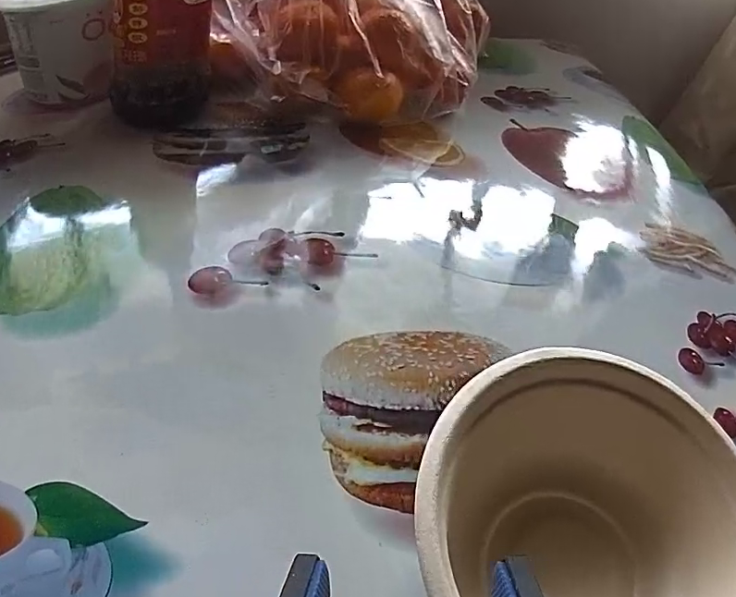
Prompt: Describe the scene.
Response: A table is covered with a glossy white cloth printed with pictures of food, such as a burger and cherries. An empty beige container is at the lower right, between or beside the dark gripper tips at the bottom edge. Further back are a white tub, a dark bottle with a red label and a clear bag of orange fruit.

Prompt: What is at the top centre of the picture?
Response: It is a clear plastic bag of round orange fruit.

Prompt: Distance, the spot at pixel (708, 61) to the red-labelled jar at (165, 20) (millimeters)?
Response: 613 millimetres

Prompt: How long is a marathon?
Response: About 42.2 kilometres

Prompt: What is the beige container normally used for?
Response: Holding food or drink

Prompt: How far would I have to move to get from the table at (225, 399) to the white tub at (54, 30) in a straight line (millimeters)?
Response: 269 millimetres

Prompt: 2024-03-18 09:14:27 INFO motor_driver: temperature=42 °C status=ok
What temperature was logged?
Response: The logged temperature was 42 °C.

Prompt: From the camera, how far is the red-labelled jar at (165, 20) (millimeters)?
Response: 278 millimetres

